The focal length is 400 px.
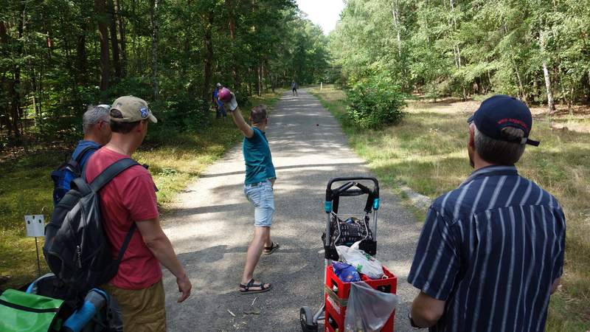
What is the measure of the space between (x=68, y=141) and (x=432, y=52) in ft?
81.0

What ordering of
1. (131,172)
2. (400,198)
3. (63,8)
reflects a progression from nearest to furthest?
1. (131,172)
2. (400,198)
3. (63,8)

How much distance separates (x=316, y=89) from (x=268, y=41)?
40341mm

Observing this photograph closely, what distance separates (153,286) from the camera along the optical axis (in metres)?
2.56

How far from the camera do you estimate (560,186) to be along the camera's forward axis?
7.70m

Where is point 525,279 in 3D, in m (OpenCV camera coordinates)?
(0.97, 0.48, 1.66)

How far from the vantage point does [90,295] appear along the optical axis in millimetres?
2379

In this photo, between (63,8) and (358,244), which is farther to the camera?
(63,8)

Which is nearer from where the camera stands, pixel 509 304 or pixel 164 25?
pixel 509 304

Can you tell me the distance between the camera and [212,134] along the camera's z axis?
53.8 feet

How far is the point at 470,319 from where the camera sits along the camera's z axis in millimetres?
1706

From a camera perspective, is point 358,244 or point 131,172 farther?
point 358,244

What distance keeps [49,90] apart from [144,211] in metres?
12.2

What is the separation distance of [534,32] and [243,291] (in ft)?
62.7

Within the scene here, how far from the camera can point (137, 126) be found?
2.55m

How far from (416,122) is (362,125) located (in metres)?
2.88

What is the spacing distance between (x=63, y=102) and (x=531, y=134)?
50.4 ft

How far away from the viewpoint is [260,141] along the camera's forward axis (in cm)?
461

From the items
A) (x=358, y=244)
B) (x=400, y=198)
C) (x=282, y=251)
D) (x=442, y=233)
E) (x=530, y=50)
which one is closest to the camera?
(x=442, y=233)

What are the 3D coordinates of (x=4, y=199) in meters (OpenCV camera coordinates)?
(-6.15, 0.71, 8.40)

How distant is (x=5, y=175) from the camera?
35.2 ft

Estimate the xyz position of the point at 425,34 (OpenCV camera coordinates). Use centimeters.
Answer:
(941, -952, 2872)

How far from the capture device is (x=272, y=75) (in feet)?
200
